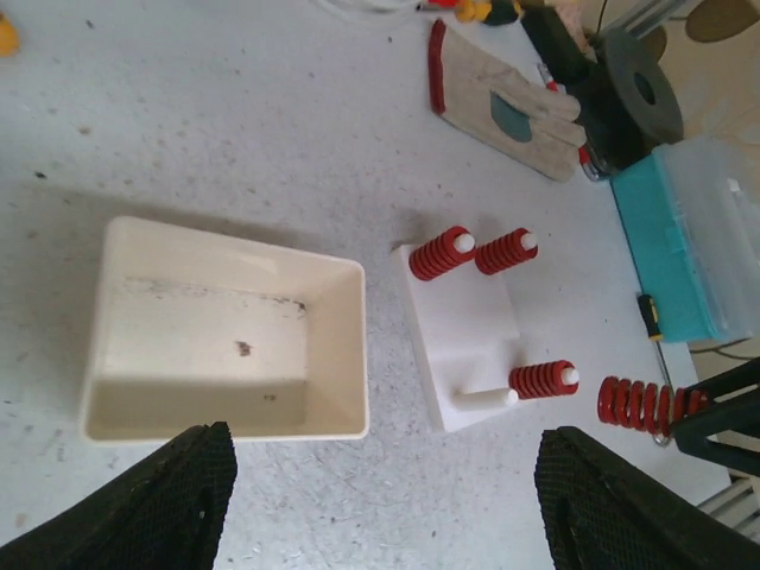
In a straight line, how far is the large spring near (641, 405) from the fingertips? Tell me briefly. Answer: My estimate: 223 mm.
Is the block near (463, 322) on the gripper's right or left side? Tell me briefly. Answer: From what I can see, right.
How long is a straight line from the fingertips to the cream tray near (339, 344)? Tell me briefly. Answer: 218 mm, roughly.
